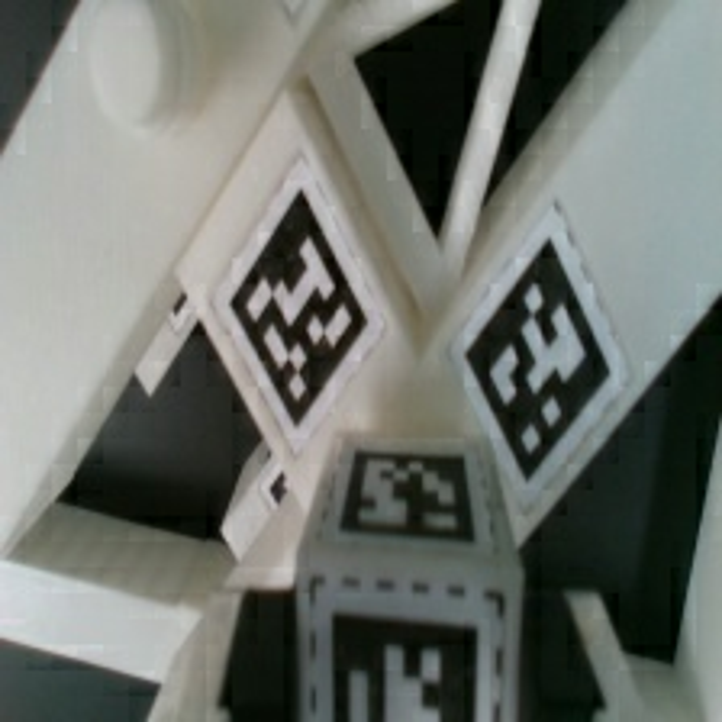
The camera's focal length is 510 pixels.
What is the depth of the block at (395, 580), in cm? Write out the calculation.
Actual span ~ 2.9 cm
Edges: (298, 580), (520, 580)
Apparent span = 520 - 298 = 222 px
Depth = focal length * actual span / apparent span = 510 * 2.9 / 222 = 6.7 cm
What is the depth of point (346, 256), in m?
0.101
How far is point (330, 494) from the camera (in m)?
0.076
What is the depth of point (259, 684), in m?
0.069
